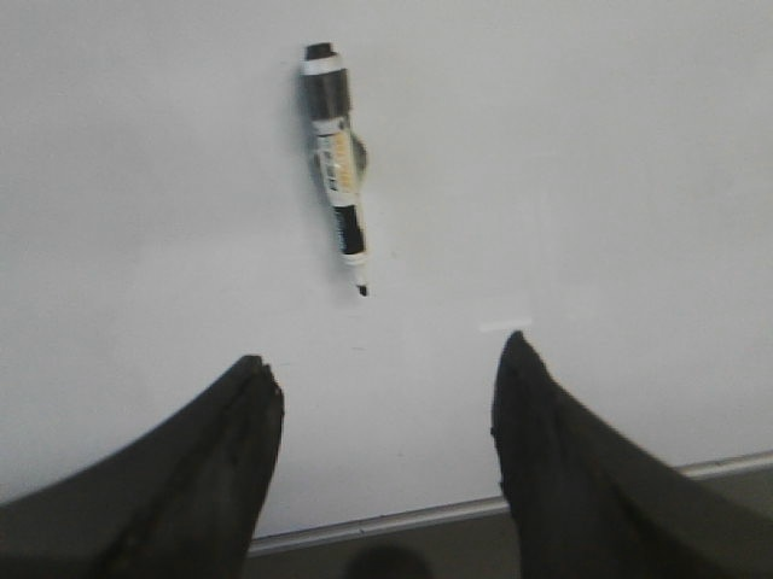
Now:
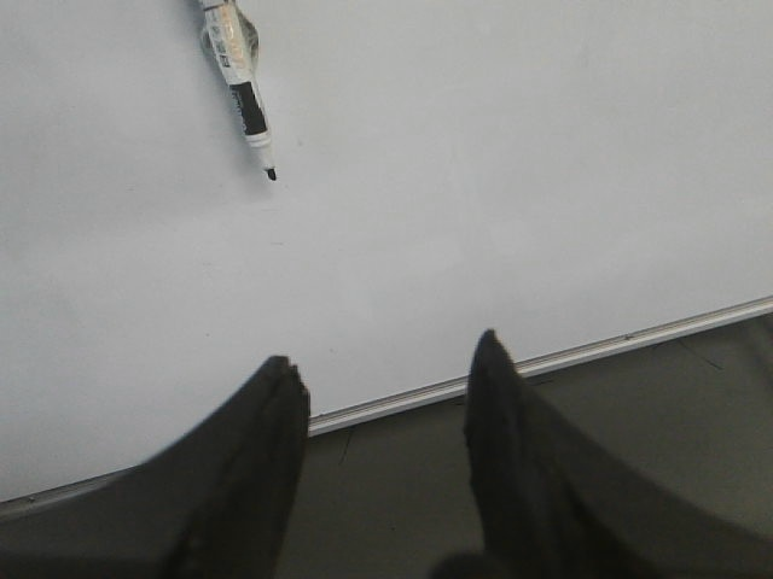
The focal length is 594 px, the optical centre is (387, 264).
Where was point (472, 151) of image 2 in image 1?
[572, 271]
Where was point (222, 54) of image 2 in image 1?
[331, 178]
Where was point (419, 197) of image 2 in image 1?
[511, 312]
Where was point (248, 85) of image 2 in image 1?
[352, 207]
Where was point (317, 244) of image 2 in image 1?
[399, 350]
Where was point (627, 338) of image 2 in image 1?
[718, 464]
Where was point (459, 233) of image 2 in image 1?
[549, 349]
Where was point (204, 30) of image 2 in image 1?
[315, 152]
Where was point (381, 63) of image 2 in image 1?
[486, 184]
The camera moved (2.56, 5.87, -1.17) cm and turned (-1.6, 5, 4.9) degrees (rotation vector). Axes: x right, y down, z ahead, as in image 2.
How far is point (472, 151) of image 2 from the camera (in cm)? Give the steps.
Match in image 1: (572, 271)
Lens distortion: small
Without the rotation = (572, 271) rotated by (1.6, -5, -4.9) degrees = (516, 241)
Disparity in y = 241 - 151 = 90 px
Pixels from centre = 241 - 264 = -23 px
Depth = (focal length * move down - pixels from centre * move ahead) / disparity = (594 * 5.87 - (-23) * (-1.17)) / 90 = (3486.78 - 26.91) / 90 = 3459.87 / 90 = 38.4 cm
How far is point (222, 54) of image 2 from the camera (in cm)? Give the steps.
Match in image 1: (331, 178)
Lens distortion: small
Without the rotation = (331, 178) rotated by (1.6, -5, -4.9) degrees = (270, 167)
Disparity in y = 167 - 54 = 113 px
Pixels from centre = 167 - 264 = -97 px
Depth = (focal length * move down - pixels from centre * move ahead) / disparity = (594 * 5.87 - (-97) * (-1.17)) / 113 = (3486.78 - 113.49) / 113 = 3373.29 / 113 = 29.9 cm
